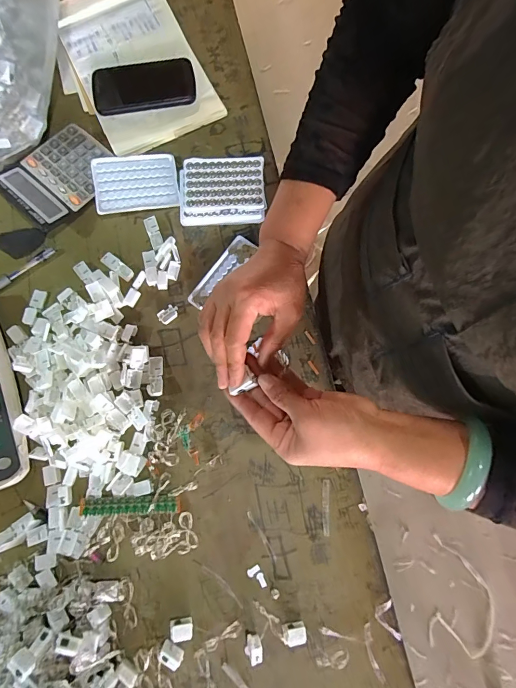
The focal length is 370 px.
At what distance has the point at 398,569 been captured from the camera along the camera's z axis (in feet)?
4.00

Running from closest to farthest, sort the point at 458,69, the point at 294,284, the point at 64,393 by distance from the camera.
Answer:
the point at 458,69 → the point at 294,284 → the point at 64,393

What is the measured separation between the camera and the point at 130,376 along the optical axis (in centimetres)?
51.6

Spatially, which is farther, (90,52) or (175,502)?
(90,52)

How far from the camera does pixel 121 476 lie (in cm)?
50.4

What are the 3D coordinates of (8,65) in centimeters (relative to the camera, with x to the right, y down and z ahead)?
(-32.5, -36.4, 44.7)

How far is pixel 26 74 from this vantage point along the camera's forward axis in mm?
495

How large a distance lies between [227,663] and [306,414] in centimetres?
38.4

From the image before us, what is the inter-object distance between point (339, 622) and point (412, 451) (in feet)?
1.08

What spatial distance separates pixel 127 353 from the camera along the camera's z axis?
517mm

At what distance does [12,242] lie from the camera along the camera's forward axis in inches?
21.89

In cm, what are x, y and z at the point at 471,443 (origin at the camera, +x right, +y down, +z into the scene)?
(16.1, 7.4, 30.2)

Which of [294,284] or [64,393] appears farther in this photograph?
[64,393]

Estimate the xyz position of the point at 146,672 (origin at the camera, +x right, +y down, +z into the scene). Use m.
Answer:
(-0.140, 0.402, 0.472)

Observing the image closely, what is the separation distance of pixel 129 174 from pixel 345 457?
51.7 cm

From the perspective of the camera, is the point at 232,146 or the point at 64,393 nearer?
the point at 64,393

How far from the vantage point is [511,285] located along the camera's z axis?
0.21 m

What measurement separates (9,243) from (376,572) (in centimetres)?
71.0

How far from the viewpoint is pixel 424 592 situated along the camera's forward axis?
1.21m

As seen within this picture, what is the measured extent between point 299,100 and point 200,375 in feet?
4.94

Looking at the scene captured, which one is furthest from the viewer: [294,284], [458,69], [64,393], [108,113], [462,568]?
[462,568]

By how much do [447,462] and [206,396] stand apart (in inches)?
12.61

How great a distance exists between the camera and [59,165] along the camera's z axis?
55.8 cm
